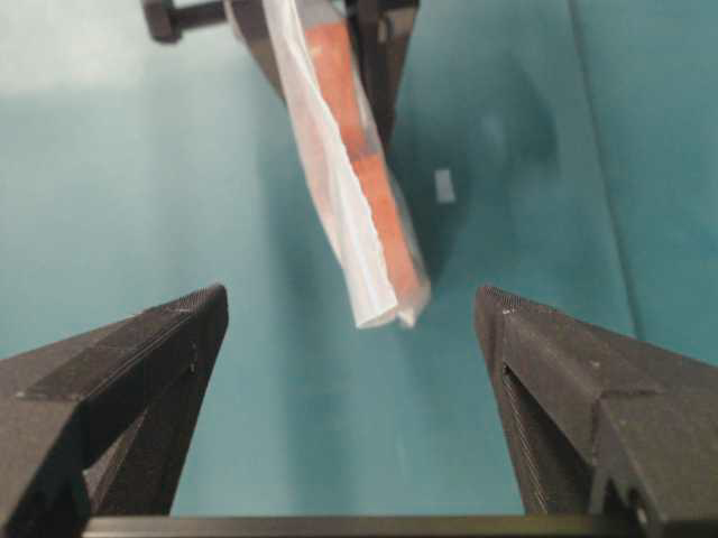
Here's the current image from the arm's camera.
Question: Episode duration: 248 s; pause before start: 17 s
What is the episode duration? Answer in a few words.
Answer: 248 s

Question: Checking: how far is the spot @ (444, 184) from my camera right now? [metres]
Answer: 0.398

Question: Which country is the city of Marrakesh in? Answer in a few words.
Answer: Morocco

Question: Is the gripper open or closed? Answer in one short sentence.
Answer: The gripper is open.

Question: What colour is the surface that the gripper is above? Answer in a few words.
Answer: Blue-green, or teal

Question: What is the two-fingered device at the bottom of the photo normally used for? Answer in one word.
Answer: Gripping

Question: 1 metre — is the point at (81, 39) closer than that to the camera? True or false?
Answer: true

